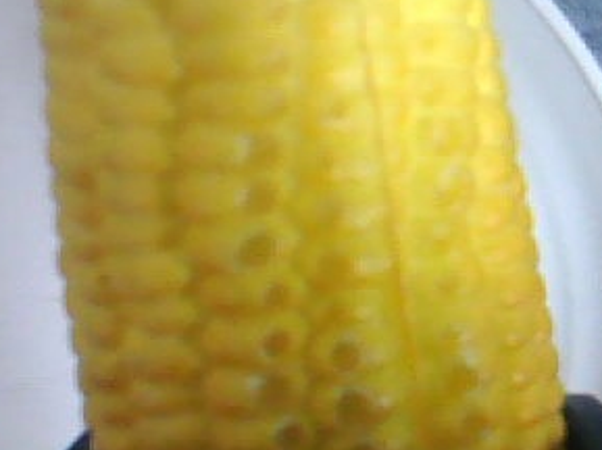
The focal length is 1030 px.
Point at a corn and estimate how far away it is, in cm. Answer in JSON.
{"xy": [309, 307], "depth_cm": 8.8}
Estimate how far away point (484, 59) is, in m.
0.10
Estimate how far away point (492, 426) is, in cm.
9.3
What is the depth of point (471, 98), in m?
0.09
